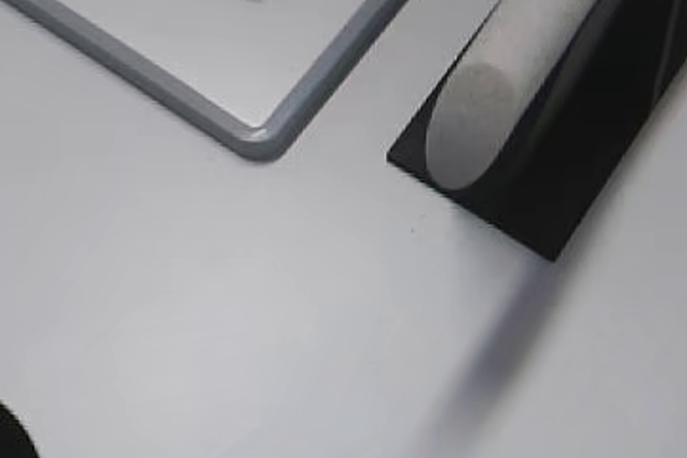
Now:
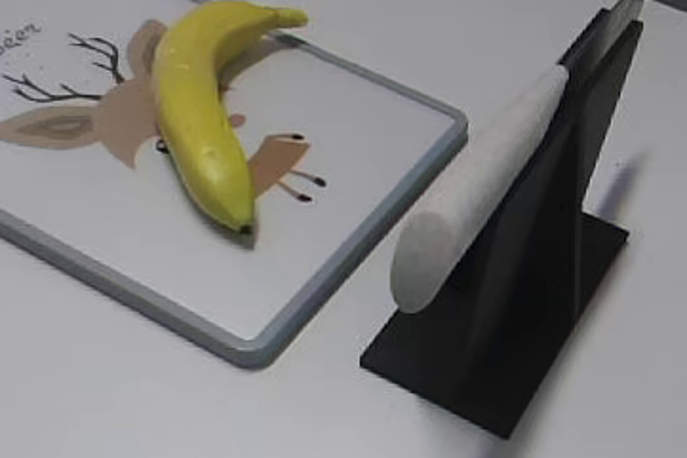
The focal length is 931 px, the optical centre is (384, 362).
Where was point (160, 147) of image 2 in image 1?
out of view
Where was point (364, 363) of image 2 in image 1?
[391, 158]
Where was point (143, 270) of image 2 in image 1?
[128, 24]
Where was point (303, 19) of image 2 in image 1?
out of view
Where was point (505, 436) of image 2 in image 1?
[551, 257]
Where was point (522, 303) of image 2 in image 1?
[589, 86]
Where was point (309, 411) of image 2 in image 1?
[326, 219]
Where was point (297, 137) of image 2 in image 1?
out of view
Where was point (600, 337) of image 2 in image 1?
[678, 129]
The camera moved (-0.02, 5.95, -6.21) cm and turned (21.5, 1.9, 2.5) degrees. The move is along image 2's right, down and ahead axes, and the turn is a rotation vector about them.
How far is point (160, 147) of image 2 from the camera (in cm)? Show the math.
Match in image 1: out of view, so can't triangulate
Depth by eye: about 50.3 cm
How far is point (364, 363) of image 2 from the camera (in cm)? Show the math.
Match in image 1: (391, 158)
Lens distortion: small
Corrected for the turn = (391, 158) rotated by (-21.5, -1.9, -2.5) degrees = (359, 512)
Shift in y = 512 - 363 = 149 px
Pixels from centre = 512 - 362 = 150 px
Depth = (focal length * move down - pixels from centre * move ahead) / shift = (931 * 5.95 - 150 * (-6.21)) / 149 = (5539.45 - (-931.5)) / 149 = 6470.95 / 149 = 43.4 cm
